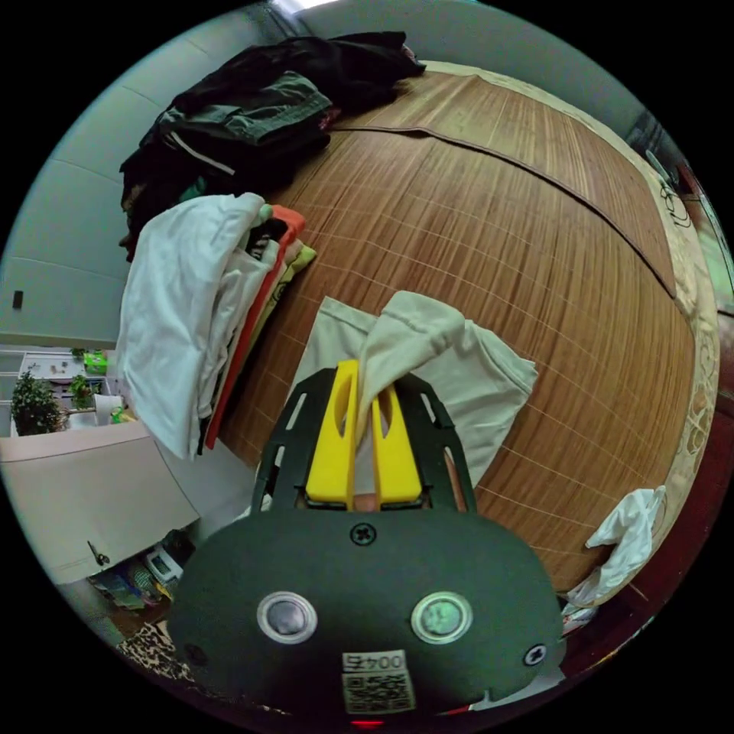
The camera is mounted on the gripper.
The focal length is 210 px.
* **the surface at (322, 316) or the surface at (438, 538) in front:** the surface at (438, 538)
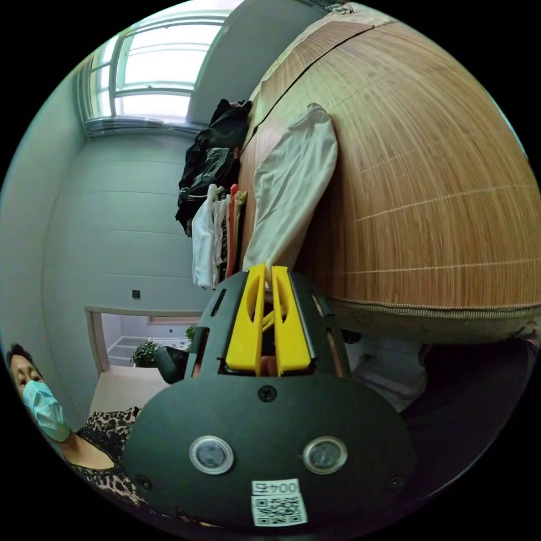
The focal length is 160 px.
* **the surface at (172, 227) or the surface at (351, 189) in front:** the surface at (351, 189)
